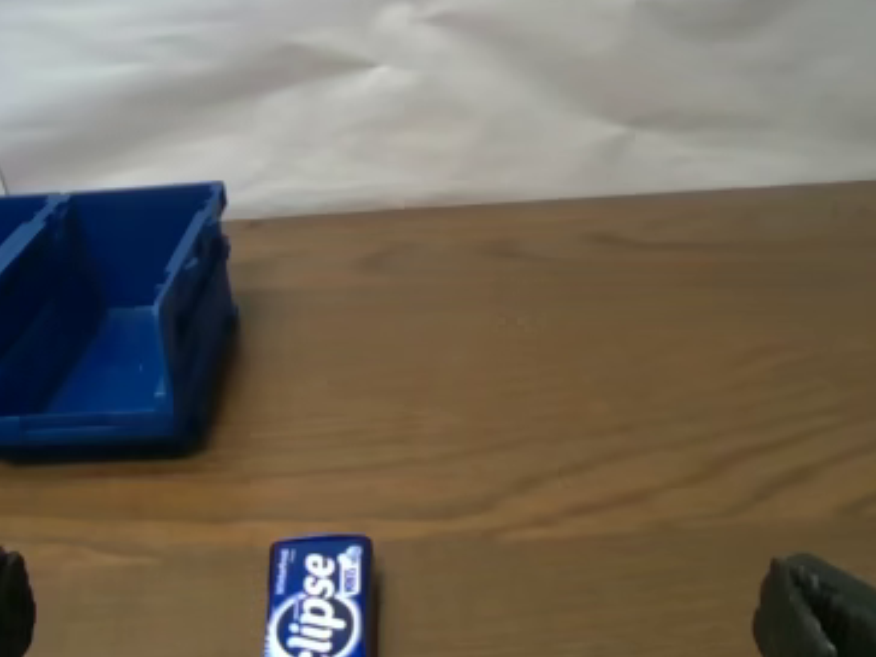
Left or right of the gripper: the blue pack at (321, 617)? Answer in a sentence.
To line up with the blue pack at (321, 617), the gripper must shift left.
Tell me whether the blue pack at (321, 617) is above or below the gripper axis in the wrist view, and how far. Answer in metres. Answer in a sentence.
The up/down move of the end effector in its own frame that lines it up with the blue pack at (321, 617) is 0.141 meters down.
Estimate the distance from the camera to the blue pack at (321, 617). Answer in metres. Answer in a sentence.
The blue pack at (321, 617) is at a depth of 0.264 meters.
